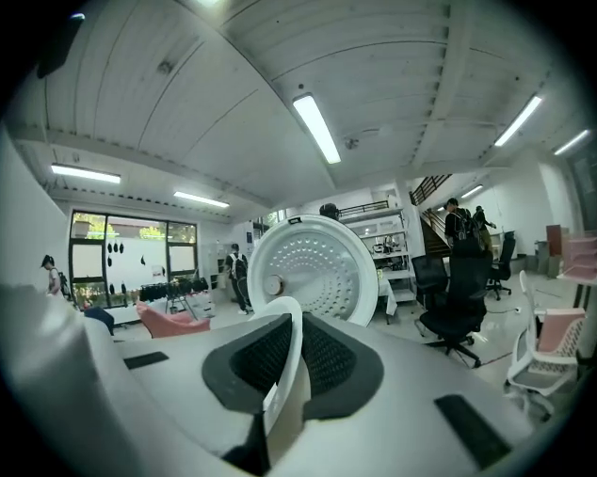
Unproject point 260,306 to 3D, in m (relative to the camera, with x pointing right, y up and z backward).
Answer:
(-0.074, -0.130, -0.251)

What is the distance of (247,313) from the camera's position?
2.911 metres

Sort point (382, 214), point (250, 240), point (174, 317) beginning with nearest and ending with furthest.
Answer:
1. point (174, 317)
2. point (382, 214)
3. point (250, 240)

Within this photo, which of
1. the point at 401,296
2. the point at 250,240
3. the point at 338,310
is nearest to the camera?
the point at 338,310

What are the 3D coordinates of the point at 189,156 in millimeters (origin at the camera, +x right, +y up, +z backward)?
(-1718, 1317, -1756)

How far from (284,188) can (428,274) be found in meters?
3.337

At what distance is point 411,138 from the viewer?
179.2 centimetres

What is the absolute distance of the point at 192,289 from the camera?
2572 mm

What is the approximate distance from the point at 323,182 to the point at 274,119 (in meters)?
1.993

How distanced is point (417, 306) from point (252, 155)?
389.6 cm

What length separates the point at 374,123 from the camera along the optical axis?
159.7 cm

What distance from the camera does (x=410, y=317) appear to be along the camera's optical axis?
1715mm

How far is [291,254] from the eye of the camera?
0.945 ft

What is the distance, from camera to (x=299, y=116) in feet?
3.851

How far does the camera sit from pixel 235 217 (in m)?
4.925

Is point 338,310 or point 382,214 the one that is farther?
point 382,214

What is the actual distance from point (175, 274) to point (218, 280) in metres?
1.293

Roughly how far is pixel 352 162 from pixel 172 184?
3629 mm

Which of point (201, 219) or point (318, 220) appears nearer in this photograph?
point (318, 220)

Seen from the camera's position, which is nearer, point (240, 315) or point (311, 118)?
point (311, 118)

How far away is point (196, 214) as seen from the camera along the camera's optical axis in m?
3.805

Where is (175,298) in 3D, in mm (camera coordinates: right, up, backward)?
(-2517, -1208, -2211)

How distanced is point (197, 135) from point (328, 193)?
293.8 centimetres
